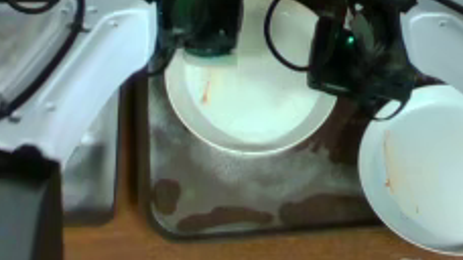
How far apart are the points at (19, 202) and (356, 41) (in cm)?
41.2
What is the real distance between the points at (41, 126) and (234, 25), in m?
0.331
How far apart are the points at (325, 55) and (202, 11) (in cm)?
13.8
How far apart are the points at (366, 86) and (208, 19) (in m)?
0.161
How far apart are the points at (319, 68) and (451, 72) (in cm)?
22.3
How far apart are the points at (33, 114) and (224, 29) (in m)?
0.324
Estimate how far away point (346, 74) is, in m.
0.860
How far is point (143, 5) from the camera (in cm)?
62.4
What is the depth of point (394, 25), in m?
0.696
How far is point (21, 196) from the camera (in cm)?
47.8
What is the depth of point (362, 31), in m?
0.731
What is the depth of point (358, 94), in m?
0.870
